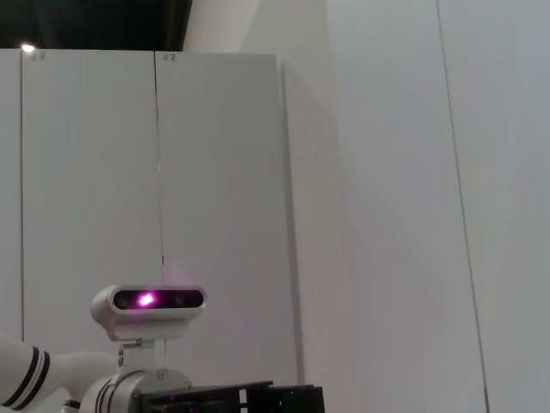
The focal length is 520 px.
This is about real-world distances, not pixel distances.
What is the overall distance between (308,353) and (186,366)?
1.053ft

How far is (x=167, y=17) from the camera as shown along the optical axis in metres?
3.637

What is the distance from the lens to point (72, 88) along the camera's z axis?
1459 millimetres

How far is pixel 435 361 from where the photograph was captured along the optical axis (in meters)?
0.785

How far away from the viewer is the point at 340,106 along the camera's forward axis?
1080 mm

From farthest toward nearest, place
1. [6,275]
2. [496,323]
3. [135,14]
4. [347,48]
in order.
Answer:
[135,14] → [6,275] → [347,48] → [496,323]

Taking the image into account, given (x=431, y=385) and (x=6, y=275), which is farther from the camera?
(x=6, y=275)

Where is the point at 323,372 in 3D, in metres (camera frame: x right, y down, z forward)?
(0.102, 0.393, 1.252)

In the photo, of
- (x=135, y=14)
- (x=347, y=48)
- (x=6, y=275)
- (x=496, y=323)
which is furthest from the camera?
(x=135, y=14)

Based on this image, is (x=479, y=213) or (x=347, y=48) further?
(x=347, y=48)

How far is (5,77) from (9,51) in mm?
74

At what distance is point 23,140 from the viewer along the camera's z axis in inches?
55.52

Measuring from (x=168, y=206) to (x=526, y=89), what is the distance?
3.392 ft

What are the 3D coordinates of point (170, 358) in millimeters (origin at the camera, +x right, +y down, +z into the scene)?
(-286, 389, 1356)

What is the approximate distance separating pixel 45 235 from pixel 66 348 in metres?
0.295

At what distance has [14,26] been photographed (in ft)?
12.782

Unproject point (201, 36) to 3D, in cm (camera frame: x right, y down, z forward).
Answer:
(-44.8, -97.0, 295.6)

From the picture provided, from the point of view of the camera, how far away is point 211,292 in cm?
140.8

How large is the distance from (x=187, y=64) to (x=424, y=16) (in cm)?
90.3

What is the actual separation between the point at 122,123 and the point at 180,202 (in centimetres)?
27.5

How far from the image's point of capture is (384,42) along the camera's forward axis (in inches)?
35.32

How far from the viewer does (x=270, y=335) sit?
4.630 ft

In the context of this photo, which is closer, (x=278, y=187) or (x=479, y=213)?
(x=479, y=213)
